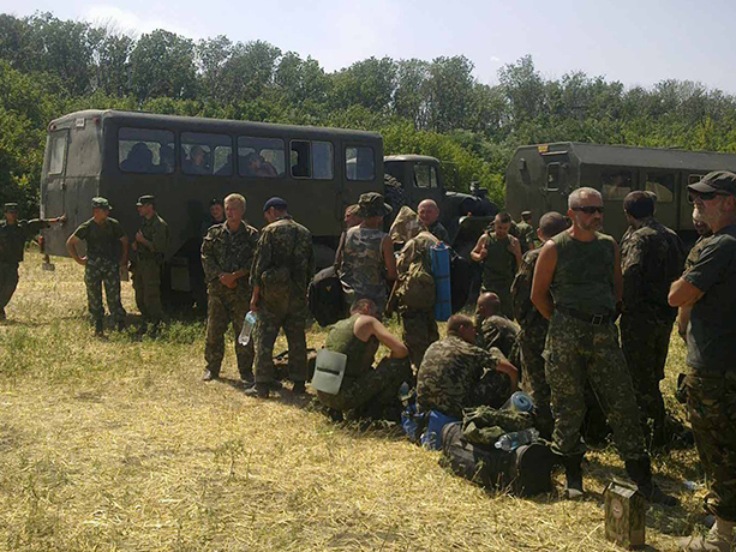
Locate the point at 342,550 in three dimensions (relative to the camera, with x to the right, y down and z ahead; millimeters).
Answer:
(-133, 1449, 4279)

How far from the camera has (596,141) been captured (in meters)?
53.5

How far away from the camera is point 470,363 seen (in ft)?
19.7

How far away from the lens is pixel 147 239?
1086cm

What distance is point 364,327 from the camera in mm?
6512

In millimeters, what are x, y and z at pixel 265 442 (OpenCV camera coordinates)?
(-783, 1275, 6200)

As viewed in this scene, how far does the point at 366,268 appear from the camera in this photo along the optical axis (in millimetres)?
7478

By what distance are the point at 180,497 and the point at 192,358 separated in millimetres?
4323

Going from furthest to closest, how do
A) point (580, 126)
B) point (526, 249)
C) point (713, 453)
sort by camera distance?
point (580, 126) → point (526, 249) → point (713, 453)

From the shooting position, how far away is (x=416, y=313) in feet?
24.0

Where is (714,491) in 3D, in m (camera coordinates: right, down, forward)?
(1.77, 1.10, 4.16)

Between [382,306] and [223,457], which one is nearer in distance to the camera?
[223,457]

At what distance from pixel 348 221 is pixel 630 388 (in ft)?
12.5

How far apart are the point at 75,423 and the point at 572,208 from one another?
4390 mm

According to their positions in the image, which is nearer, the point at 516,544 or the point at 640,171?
the point at 516,544

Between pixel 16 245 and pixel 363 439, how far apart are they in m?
7.45

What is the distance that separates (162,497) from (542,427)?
262 centimetres

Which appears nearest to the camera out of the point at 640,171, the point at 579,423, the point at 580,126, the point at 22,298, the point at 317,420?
the point at 579,423

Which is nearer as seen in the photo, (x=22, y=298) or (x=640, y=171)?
(x=22, y=298)

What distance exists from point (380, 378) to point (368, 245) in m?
1.37

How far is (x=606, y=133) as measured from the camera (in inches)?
2239

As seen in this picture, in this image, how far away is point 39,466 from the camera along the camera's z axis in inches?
217

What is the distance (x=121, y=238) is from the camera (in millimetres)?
10493
